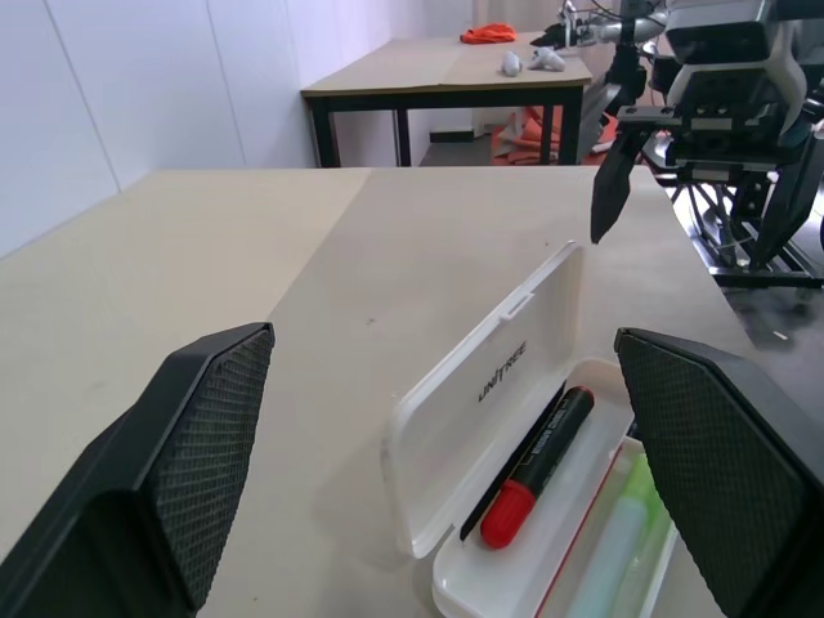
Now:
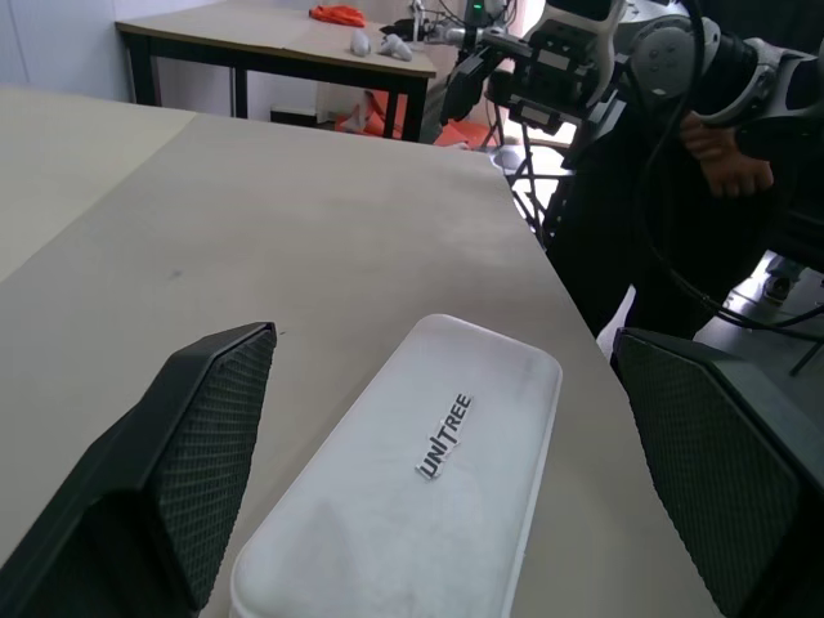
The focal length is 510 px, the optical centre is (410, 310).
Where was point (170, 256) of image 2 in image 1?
[363, 307]
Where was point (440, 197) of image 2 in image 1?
hidden
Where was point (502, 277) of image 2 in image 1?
[662, 303]
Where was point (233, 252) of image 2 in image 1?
[412, 299]
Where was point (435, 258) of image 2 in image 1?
[593, 288]
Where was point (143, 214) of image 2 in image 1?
[340, 270]
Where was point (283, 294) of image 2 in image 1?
[455, 335]
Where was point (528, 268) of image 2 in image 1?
[691, 290]
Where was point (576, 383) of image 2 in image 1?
hidden
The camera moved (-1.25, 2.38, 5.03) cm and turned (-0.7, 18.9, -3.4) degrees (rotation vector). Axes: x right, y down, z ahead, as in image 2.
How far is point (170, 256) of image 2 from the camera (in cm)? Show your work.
In image 1: (363, 307)
Lens distortion: small
With the camera's turn undone = (363, 307) rotated by (0.7, -18.9, 3.4) degrees = (182, 292)
Disparity in y = 292 − 256 = 36 px
Pixels from centre = 292 − 310 = -18 px
Depth = (focal length × move down − pixels from centre × move ahead) / disparity = (510 × 2.38 − (-18) × 5.03) / 36 = (1213.8 − (-90.54)) / 36 = 1304.34 / 36 = 36.2 cm
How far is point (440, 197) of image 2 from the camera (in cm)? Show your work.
In image 1: hidden, so can't triangulate
Depth ≈ 55.7 cm
